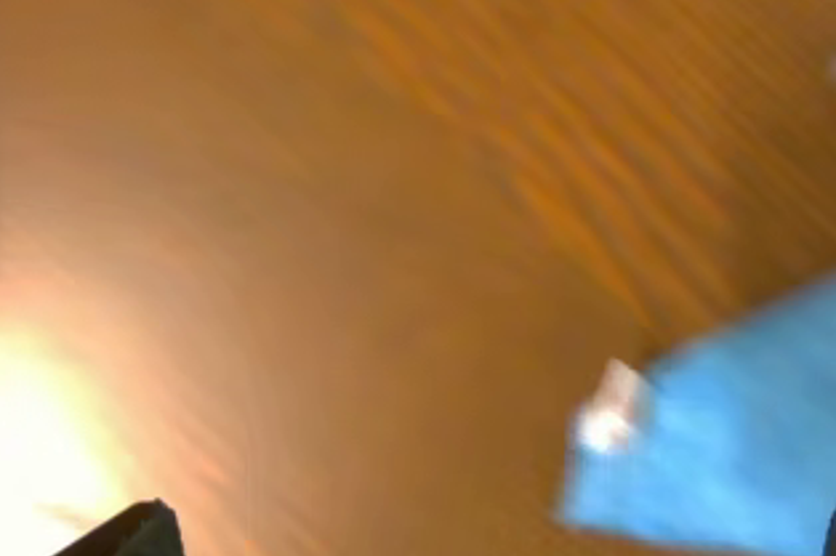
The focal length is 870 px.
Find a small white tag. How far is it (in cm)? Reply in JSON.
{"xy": [611, 416], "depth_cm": 33.6}
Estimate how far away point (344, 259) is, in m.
0.333
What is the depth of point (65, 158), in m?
0.327
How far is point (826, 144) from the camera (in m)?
0.354
